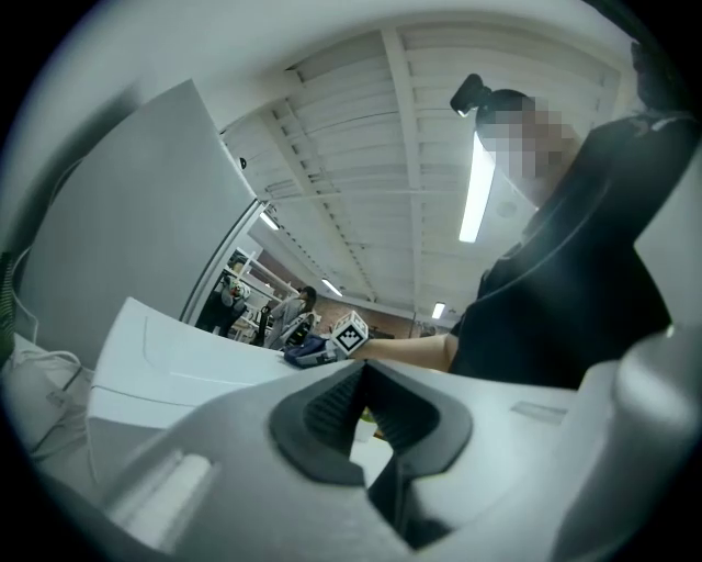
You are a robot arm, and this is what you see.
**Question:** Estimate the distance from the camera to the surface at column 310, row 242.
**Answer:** Around 3.70 m

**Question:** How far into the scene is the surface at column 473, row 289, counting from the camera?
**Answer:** Around 3.04 m

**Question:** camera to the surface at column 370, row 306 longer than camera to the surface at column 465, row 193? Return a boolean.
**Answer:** True

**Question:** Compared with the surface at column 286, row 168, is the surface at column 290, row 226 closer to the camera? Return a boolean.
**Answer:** False

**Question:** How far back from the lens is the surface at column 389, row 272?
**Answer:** Around 3.73 m

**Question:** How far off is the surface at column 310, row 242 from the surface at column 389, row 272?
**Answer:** Around 1.95 m

